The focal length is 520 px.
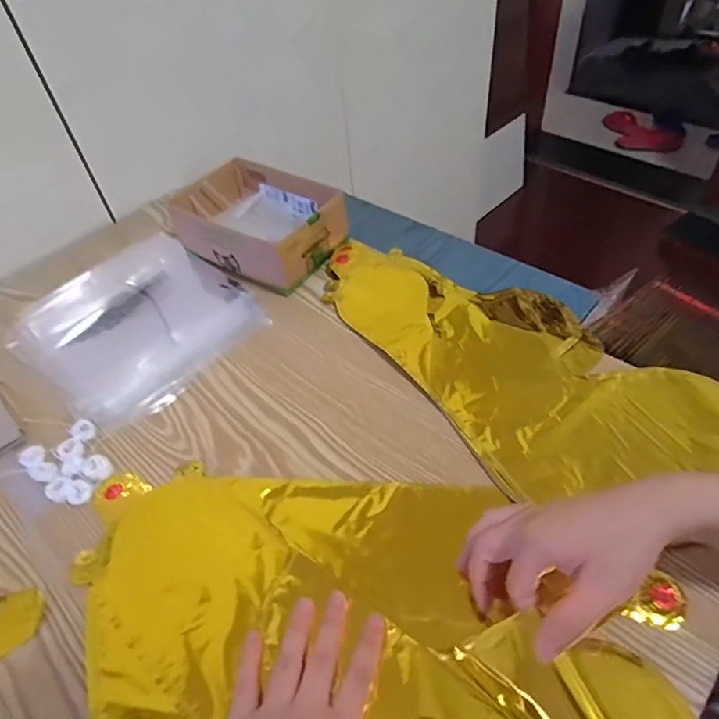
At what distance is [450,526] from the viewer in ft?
1.290

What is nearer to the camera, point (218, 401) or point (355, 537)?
point (355, 537)

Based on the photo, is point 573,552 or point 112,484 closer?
point 573,552

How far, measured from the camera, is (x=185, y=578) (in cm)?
38.2

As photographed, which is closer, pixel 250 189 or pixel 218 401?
pixel 218 401

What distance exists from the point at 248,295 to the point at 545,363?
13.13 inches

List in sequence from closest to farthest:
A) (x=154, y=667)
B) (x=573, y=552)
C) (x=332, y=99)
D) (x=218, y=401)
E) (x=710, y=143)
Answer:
1. (x=573, y=552)
2. (x=154, y=667)
3. (x=218, y=401)
4. (x=332, y=99)
5. (x=710, y=143)

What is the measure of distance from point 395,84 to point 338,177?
545mm

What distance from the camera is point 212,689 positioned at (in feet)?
1.101

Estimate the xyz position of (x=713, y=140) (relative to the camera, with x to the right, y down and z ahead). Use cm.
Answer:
(152.7, -94.7, 224.0)

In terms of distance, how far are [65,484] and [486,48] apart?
1316 mm

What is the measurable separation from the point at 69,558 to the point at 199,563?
4.12 inches

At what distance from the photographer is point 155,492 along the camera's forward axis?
433 mm

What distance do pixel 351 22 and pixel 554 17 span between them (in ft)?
4.242

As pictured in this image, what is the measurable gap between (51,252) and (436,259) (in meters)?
0.506

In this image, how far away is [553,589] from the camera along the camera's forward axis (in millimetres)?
312

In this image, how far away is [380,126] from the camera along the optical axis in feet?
4.725

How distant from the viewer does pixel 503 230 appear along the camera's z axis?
2.059m

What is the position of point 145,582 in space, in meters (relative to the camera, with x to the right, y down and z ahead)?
(-0.157, 0.164, 0.381)

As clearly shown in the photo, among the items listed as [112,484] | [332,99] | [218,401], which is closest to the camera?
[112,484]

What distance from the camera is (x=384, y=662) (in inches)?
13.09

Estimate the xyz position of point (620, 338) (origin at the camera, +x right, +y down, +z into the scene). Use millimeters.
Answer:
(402, -33, 800)

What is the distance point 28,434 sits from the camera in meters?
0.487
